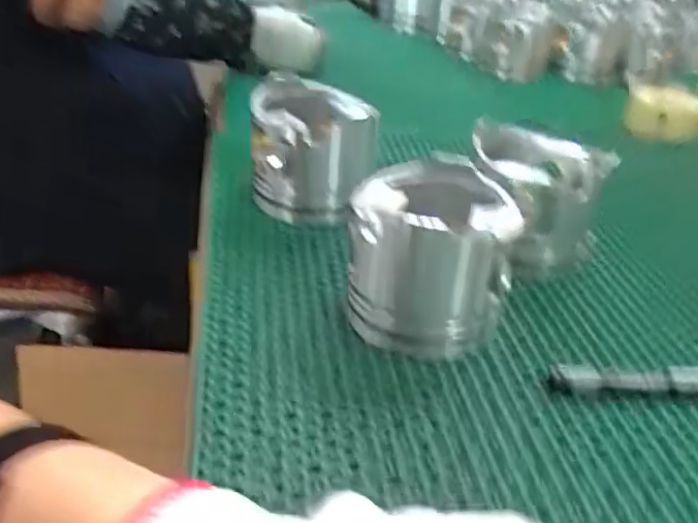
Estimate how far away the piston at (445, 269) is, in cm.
46.0
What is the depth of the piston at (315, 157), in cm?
59.5
